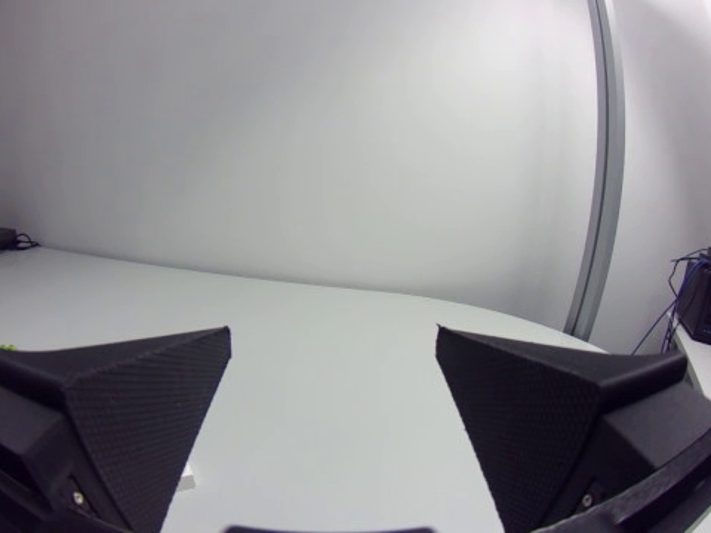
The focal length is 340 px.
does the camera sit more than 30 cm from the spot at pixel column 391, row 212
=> yes
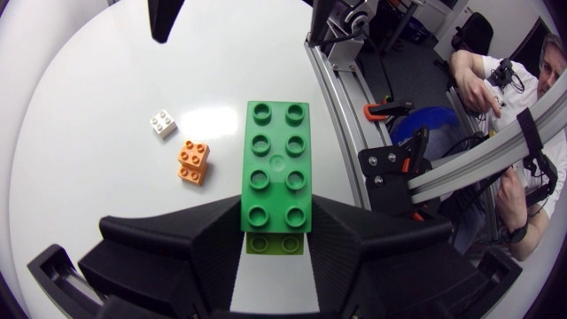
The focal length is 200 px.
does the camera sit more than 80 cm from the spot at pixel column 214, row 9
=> no
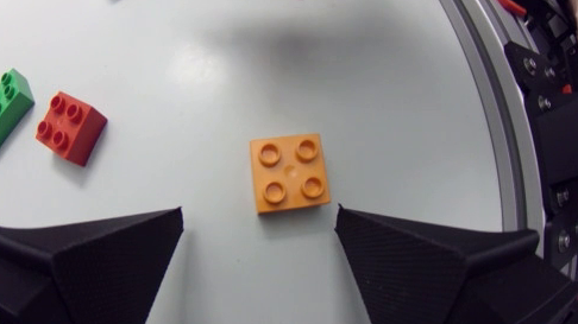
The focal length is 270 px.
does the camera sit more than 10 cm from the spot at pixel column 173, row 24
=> yes
